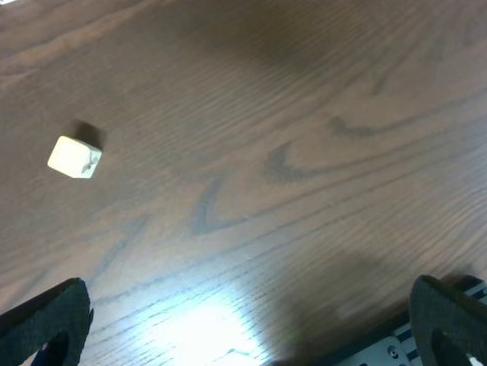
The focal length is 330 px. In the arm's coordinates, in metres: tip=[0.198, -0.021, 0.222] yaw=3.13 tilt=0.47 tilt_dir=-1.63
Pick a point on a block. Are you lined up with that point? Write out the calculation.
Block: at (75, 158)
Spot straight below the gripper: (240, 225)
Offset right in the picture: about -0.149 m
Offset up in the picture: about 0.063 m
Picture right, in the arm's axes = (cos(yaw), sin(yaw)) = (cos(3.13), sin(3.13)) = (-1.000, 0.012)
Picture up, in the arm's axes = (-sin(yaw), cos(yaw)) = (-0.012, -1.000)
Move = offset right * picture right + offset up * picture up = -0.149 * (-1.000, 0.012) + 0.063 * (-0.012, -1.000) = (0.148, -0.065) m
New position = tip + move = (0.198, -0.021) + (0.148, -0.065) = (0.346, -0.086) m
Length of the move = sqrt(0.148^2 + (-0.065)^2) = 0.162 m
Lined up (within 0.02 m)? 0.162 >= 0.02, so no
